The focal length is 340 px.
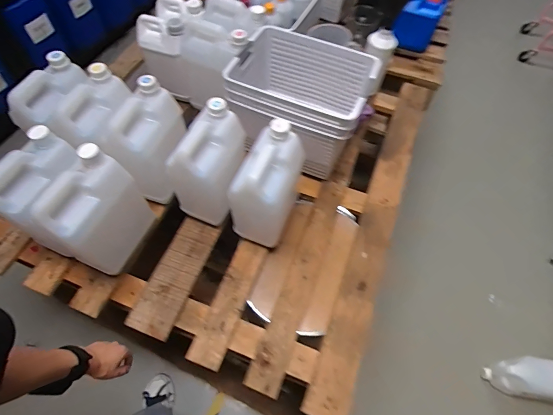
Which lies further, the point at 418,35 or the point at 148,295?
the point at 418,35

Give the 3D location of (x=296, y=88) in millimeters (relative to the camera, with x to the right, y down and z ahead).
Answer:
(63, -381, 1074)

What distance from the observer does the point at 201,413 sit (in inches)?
49.69

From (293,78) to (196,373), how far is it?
1154 millimetres

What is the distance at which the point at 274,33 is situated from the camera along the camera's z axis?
954 mm

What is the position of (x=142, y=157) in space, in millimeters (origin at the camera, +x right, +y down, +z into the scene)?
(-307, -115, 770)

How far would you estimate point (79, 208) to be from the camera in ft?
2.212

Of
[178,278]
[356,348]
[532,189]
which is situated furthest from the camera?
[532,189]

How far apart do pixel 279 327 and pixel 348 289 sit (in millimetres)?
200

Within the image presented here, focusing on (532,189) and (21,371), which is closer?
(21,371)

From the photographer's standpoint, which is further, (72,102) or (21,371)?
(72,102)

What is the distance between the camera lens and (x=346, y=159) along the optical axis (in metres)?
1.047

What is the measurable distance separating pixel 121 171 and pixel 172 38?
49.9cm

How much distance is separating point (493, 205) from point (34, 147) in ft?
7.678

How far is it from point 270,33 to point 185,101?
373mm

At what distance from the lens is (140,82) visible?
0.786m

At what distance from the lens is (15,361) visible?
42.9 centimetres

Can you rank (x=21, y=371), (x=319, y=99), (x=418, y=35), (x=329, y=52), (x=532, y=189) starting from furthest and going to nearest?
(x=532, y=189), (x=418, y=35), (x=319, y=99), (x=329, y=52), (x=21, y=371)

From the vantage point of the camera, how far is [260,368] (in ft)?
2.460

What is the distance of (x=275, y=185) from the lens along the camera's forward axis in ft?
2.299

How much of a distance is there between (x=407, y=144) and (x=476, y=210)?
1.376m

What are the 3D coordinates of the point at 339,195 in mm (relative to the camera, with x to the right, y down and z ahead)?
(189, -35, 1006)

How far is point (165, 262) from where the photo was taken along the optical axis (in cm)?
88.3
